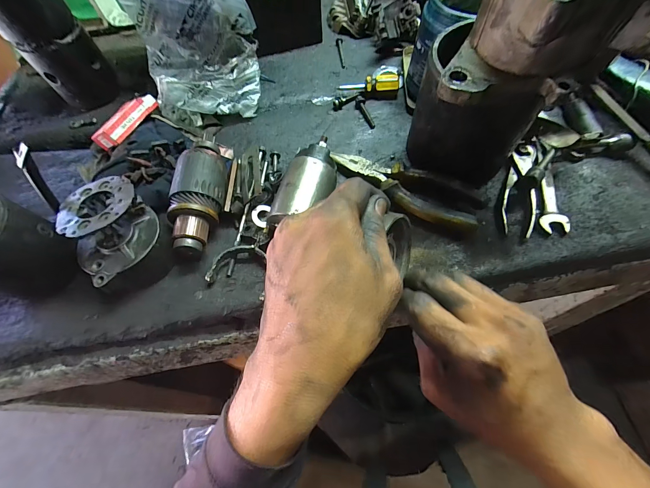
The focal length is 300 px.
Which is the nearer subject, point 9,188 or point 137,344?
point 137,344

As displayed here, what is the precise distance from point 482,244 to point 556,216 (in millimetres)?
79

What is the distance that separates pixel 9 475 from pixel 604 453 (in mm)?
1585

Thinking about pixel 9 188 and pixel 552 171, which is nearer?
pixel 552 171

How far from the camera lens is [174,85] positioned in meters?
0.365

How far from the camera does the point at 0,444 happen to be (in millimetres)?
1006

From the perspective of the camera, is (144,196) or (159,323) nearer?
(159,323)

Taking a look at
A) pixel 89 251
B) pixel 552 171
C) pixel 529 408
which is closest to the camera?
pixel 529 408

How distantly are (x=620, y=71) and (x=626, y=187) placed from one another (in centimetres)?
13.9

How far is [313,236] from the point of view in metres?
0.156

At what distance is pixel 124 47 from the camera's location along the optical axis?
497mm

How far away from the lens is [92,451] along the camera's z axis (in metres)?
0.962

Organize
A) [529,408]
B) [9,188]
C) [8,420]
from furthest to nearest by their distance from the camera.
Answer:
[8,420] → [9,188] → [529,408]

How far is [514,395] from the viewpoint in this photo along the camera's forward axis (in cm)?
16.0

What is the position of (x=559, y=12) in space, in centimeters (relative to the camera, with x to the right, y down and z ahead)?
(13.7, -13.5, 17.4)

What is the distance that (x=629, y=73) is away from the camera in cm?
32.6

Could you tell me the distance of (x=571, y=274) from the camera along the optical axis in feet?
0.988

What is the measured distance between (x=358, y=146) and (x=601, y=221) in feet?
0.858

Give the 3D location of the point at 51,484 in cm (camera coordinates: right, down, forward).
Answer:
(-85.3, 75.1, 92.8)

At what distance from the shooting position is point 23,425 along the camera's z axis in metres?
1.020

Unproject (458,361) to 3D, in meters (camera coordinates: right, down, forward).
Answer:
(0.073, 0.065, 0.164)

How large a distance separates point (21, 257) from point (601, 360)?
59.59 inches
